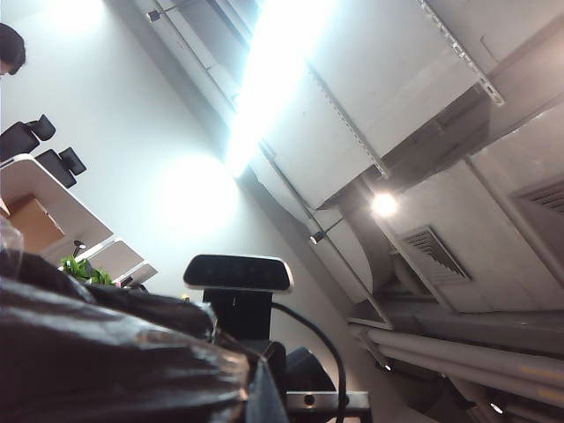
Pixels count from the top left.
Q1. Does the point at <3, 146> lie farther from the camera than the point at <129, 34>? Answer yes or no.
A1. No

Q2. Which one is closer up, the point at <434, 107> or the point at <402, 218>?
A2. The point at <434, 107>

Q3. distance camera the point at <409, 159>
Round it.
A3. 3.3 metres

